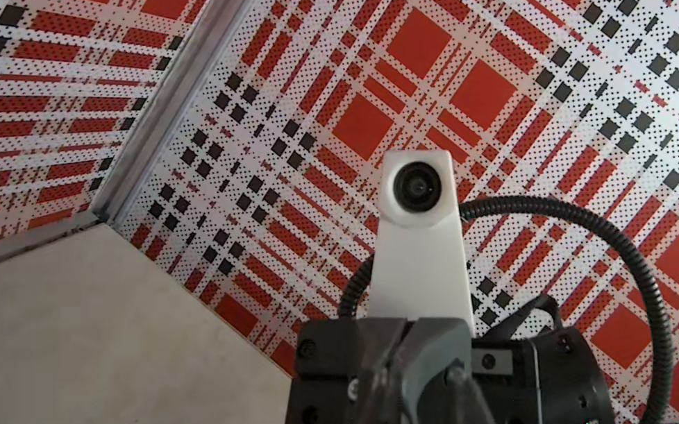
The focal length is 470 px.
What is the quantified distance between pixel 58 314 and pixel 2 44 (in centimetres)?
28.5

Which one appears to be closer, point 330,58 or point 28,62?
point 28,62

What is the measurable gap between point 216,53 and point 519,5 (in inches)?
17.58

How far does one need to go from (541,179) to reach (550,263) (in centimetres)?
11.7

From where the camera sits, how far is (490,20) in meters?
0.597

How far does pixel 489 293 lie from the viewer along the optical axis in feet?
2.276

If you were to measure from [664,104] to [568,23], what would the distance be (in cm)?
16.6

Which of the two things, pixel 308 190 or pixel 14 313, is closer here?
pixel 14 313

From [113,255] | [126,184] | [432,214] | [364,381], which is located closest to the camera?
[364,381]

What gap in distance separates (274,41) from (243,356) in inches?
16.69

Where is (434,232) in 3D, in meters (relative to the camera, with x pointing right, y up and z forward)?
(0.045, -0.008, 0.216)

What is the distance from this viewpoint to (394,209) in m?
0.209

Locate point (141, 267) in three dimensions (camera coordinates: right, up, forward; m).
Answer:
(-0.270, -0.067, 0.745)

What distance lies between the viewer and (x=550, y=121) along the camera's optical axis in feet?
1.986

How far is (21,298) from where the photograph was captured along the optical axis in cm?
61.4

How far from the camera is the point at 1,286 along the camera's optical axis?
61.3 cm

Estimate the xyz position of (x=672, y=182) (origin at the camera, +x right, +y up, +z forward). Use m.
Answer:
(0.458, 0.034, 0.576)

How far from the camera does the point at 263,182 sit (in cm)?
75.7

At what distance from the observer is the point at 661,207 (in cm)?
58.9

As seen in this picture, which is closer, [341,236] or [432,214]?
[432,214]

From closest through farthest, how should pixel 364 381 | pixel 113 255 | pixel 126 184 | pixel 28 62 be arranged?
1. pixel 364 381
2. pixel 28 62
3. pixel 113 255
4. pixel 126 184

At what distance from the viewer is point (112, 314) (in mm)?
661

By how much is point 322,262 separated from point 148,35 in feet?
1.254
